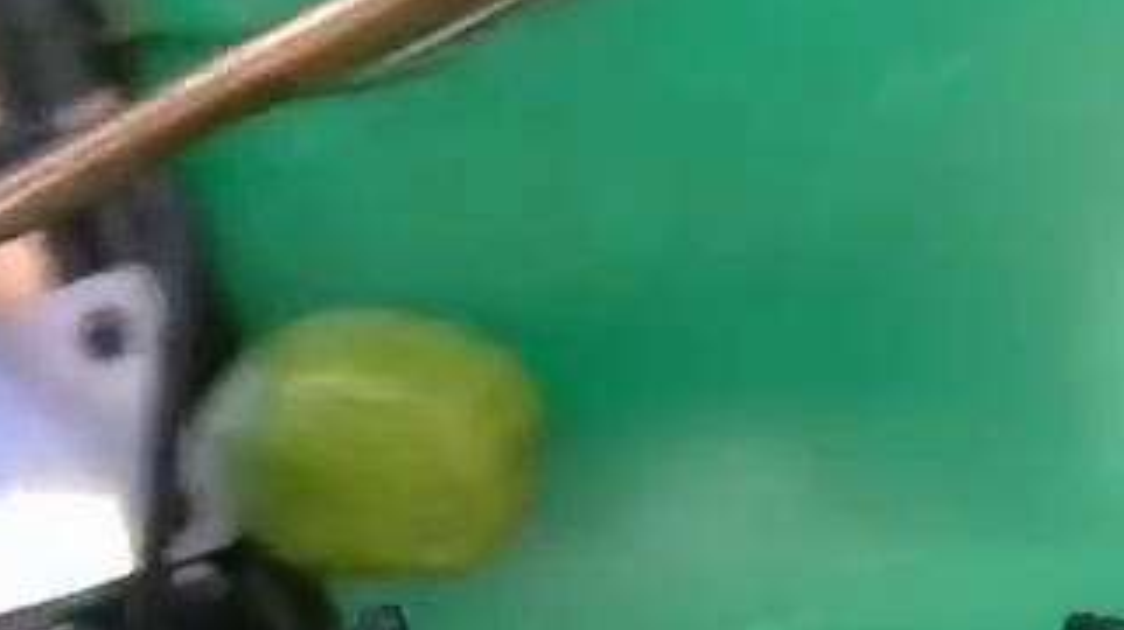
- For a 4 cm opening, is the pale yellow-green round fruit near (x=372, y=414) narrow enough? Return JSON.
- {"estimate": false}
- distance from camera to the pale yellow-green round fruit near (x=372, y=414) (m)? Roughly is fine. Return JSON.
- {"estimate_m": 0.18}
